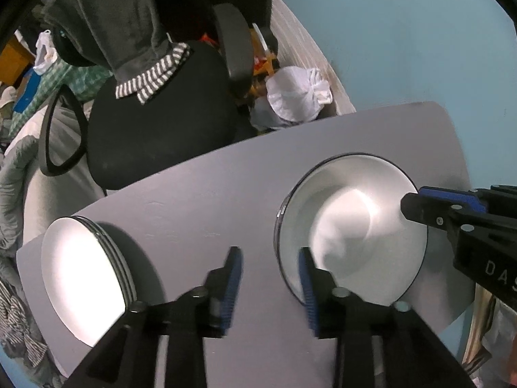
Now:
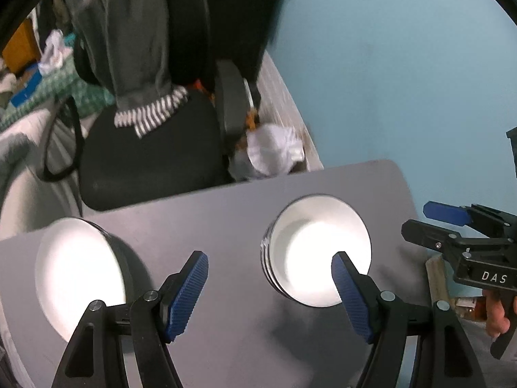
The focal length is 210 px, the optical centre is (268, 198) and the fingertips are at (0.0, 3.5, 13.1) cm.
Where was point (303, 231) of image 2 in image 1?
[334, 198]
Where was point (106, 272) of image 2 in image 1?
[103, 268]
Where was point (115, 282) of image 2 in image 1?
[111, 277]
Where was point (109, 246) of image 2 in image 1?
[100, 242]
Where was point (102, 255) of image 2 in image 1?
[98, 248]
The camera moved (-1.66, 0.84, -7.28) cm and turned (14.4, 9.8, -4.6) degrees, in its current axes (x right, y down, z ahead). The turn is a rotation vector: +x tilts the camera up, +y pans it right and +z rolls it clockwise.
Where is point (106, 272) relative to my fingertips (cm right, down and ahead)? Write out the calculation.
Match in image 1: (103, 268)
Lens distortion: too large to triangulate
Estimated depth ≈ 20.5 cm
Right of the camera ≈ -21.7 cm
Down from the camera ≈ 10.0 cm
From the fingertips = (right, down, depth) − fingertips = (-21.7, 10.0, 20.5) − (0.0, 3.5, 13.1) = (-21.7, 6.5, 7.4) cm
Is that point where the fingertips would close? no
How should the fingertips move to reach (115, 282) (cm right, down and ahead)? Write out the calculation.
Match in image 1: (111, 277)
Lens distortion: significant, but it mostly cancels in the depth
Corrected for the turn = (111, 277) rotated by (-14.4, -9.8, 4.6) degrees = (3, 348)
Disparity in x = 3 − 115 = -112 px
Pixels from centre = 3 − 268 = -265 px
Depth = (focal length × move right − pixels from centre × move ahead) / disparity = (210 × (-1.66) − (-265) × (-7.28)) / (-112) = (-348.6 − 1929.2) / (-112) = -2277.8 / (-112) = 20.3 cm
Right of the camera ≈ -20.1 cm
Down from the camera ≈ 11.0 cm
From the fingertips = (right, down, depth) − fingertips = (-20.1, 11.0, 20.3) − (0.0, 3.5, 13.1) = (-20.1, 7.5, 7.2) cm
Is that point where the fingertips would close? no
